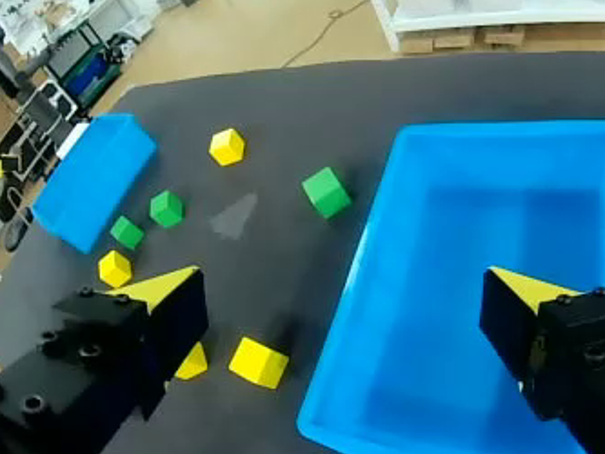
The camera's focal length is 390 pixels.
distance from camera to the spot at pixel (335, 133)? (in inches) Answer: 16.5
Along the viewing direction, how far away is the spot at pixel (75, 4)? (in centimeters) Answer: 365.7
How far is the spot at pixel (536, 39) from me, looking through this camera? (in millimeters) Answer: 1226
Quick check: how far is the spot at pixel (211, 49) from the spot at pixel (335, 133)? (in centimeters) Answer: 269.2
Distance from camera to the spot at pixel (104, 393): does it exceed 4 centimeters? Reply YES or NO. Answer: YES
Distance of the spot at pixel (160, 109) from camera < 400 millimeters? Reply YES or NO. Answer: NO
